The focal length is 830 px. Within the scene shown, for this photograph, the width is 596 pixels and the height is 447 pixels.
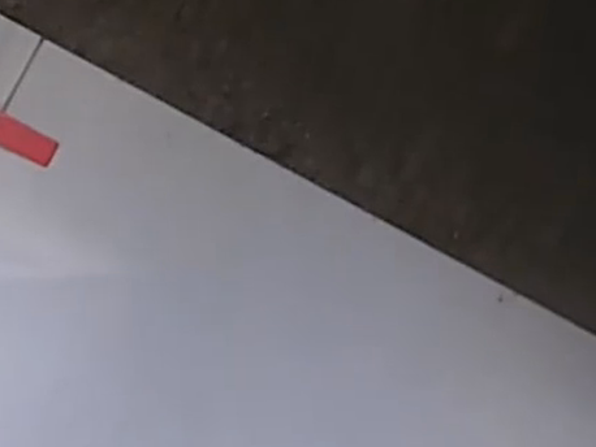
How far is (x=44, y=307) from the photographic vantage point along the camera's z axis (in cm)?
61.5

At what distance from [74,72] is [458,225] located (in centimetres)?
29.8

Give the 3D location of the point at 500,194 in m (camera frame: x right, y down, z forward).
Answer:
(0.155, -0.022, 0.630)

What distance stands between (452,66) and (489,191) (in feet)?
0.318

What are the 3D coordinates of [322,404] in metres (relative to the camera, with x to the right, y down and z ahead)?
(0.018, 0.136, 0.617)

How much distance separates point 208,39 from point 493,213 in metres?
0.246

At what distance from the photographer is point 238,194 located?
2.016 feet

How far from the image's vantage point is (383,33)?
2.016ft

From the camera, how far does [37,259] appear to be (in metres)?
0.615

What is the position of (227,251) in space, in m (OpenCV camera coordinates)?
(-0.052, 0.021, 0.619)

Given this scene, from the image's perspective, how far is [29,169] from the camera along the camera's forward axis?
61.1 cm

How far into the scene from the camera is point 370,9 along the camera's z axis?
0.615 metres

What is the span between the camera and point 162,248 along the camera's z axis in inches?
24.33

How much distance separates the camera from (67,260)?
0.617 m

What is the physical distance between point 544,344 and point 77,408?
1.134 ft

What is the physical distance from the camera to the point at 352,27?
2.021 feet

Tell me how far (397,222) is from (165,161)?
0.573ft

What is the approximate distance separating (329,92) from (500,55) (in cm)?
13.4
